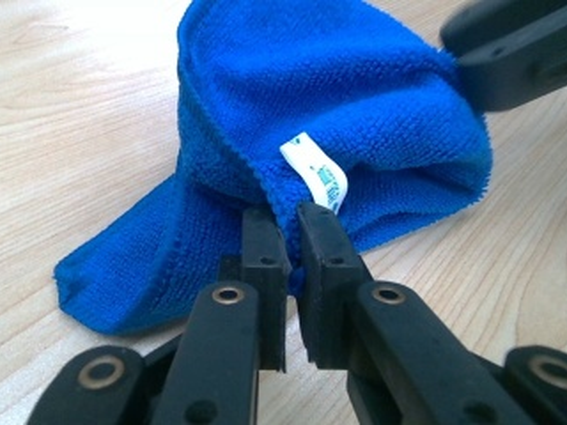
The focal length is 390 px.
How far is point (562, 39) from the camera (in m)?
0.11
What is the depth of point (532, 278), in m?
0.16
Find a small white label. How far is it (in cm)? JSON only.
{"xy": [323, 176], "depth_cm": 10.6}
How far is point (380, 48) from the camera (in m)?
0.12
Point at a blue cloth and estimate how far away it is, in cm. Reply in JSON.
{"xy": [316, 66], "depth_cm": 11.8}
